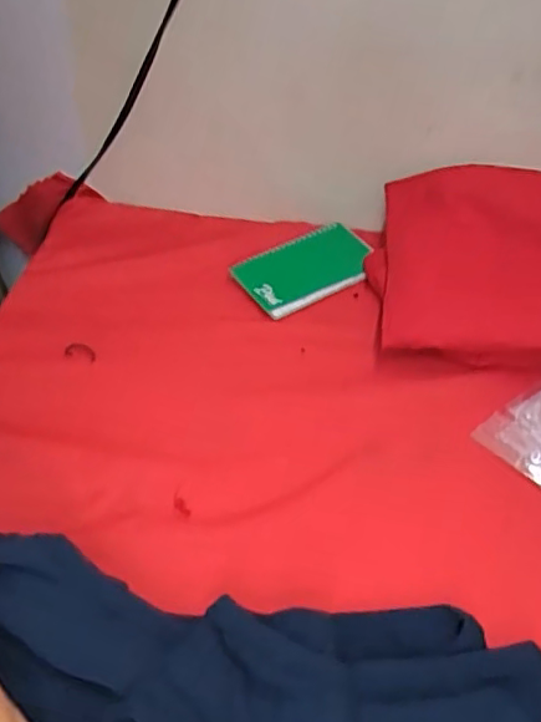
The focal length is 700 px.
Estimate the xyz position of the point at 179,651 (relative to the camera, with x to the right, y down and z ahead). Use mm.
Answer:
(-51, 162, 393)

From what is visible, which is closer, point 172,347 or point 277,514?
point 277,514

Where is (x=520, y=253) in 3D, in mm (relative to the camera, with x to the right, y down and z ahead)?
(227, -98, 635)

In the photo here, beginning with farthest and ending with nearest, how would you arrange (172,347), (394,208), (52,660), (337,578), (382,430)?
(394,208) > (172,347) > (382,430) > (337,578) > (52,660)

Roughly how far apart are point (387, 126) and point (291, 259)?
155 mm

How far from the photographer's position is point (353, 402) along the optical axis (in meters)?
0.569

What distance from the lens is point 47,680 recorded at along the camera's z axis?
0.386m

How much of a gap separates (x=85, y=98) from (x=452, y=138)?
367mm

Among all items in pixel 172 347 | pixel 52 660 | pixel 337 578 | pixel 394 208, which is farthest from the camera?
pixel 394 208

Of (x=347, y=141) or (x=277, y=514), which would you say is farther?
(x=347, y=141)

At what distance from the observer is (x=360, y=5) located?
47.4 cm

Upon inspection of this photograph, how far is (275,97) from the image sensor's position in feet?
2.145

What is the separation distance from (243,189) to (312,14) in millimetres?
298

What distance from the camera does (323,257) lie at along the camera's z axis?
70.2 centimetres

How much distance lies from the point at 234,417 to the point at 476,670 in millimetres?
256

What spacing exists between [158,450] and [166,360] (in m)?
0.101

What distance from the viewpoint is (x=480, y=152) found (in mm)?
712

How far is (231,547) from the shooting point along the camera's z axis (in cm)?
48.7

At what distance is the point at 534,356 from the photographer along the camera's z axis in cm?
58.9

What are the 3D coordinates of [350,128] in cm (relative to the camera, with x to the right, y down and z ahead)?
(7.4, -21.7, 65.1)

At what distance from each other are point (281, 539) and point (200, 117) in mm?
472

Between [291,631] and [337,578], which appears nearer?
[291,631]

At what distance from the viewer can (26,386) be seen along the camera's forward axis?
0.594 meters
